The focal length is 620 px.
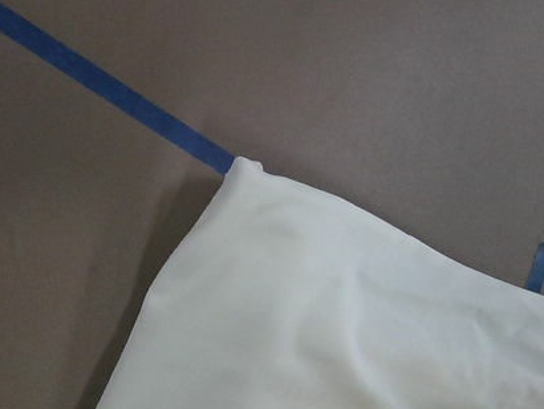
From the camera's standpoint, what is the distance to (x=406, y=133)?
0.307m

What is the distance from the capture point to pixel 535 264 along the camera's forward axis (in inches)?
12.98

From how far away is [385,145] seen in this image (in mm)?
302

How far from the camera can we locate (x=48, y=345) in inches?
9.36

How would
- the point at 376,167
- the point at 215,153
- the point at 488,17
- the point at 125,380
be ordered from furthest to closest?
the point at 488,17 > the point at 376,167 > the point at 215,153 > the point at 125,380

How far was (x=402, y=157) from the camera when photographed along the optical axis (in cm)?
30.5

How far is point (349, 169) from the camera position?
293 millimetres

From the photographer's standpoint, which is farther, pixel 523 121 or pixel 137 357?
pixel 523 121

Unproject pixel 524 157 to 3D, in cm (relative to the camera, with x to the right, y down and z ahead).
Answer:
(13.4, -2.5, 33.3)

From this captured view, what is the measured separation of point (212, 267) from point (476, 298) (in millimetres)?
131

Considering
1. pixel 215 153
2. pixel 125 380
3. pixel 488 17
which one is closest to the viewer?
pixel 125 380

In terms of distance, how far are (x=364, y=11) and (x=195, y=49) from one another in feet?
0.297

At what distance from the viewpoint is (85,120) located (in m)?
0.249

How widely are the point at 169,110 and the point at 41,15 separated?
6.5 cm

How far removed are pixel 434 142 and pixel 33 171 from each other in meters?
0.191

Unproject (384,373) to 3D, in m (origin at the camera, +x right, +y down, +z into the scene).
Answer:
(0.049, 0.073, 0.277)

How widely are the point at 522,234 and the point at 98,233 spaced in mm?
215

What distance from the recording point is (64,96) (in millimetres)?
247

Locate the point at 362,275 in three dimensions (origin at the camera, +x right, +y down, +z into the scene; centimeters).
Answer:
(4.0, 3.1, 27.7)

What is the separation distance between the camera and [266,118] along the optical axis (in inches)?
10.95

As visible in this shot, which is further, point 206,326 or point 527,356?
point 527,356

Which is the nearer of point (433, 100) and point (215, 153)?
point (215, 153)
